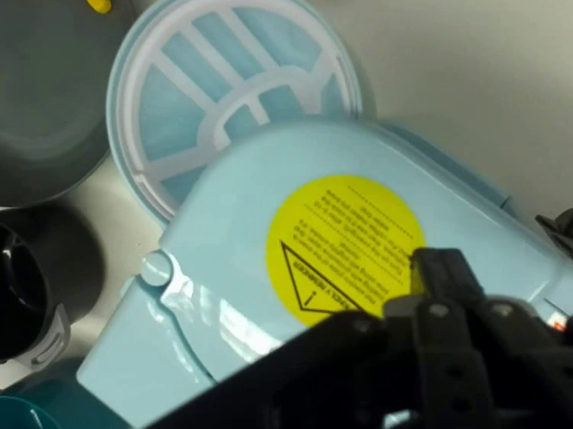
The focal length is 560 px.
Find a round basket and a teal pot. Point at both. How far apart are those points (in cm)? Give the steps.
Round basket: at (238, 33), depth: about 25.1 cm
Teal pot: at (85, 418), depth: about 45.3 cm
Offset across the image: about 29.3 cm
Depth offset = 45.3 - 25.1 = 20.2 cm
Straight-line distance = sqrt(offset across the image^2 + depth offset^2) = sqrt(29.3^2 + 20.2^2) = 35.6 cm
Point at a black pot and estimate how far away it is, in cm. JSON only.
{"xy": [71, 259], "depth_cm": 44.6}
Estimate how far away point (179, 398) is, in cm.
24.8
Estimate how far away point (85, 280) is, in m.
0.460
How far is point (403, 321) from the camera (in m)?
0.134
